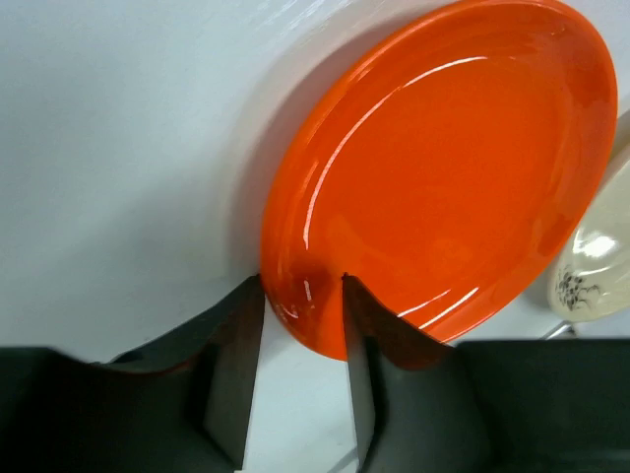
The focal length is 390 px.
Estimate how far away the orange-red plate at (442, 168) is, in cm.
13.4
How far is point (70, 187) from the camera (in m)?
0.10
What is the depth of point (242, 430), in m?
0.11
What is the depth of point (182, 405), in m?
0.06
